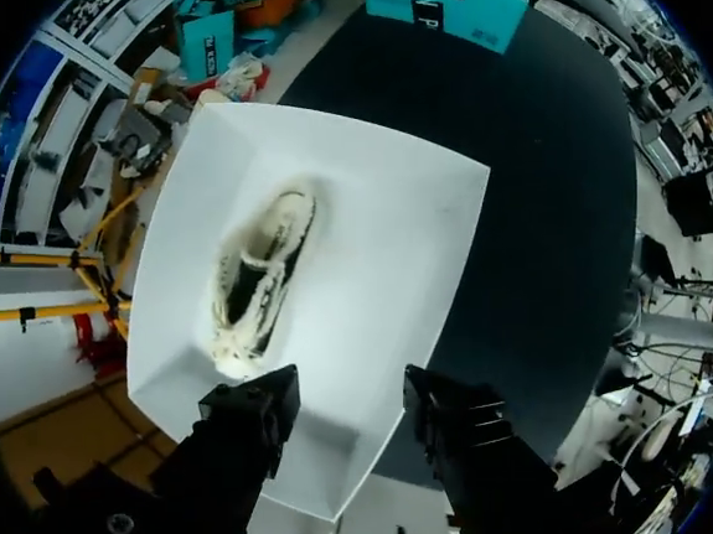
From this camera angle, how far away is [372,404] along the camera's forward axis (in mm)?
309

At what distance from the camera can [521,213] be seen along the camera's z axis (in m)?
0.31

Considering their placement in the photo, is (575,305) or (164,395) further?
(575,305)

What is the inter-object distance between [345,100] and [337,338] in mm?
341

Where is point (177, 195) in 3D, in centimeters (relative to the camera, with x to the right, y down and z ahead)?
(-19.0, -7.9, 22.6)

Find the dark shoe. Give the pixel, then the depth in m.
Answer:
[258, 275], 0.246 m

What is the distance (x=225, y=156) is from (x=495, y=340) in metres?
0.42

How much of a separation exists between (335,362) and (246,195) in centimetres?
25.6

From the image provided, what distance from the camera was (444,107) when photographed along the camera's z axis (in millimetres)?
328

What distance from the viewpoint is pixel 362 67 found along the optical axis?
0.34 meters

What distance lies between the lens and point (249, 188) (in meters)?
0.33

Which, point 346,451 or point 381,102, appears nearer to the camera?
point 346,451

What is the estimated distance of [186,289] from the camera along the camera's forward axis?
290mm

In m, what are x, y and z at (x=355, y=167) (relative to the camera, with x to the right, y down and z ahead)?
(-0.001, -0.117, 0.295)

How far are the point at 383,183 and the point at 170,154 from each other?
4.814ft

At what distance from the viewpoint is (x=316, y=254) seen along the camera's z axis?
1.065 feet

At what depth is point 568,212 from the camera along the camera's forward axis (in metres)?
0.31

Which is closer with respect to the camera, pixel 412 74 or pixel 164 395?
pixel 164 395
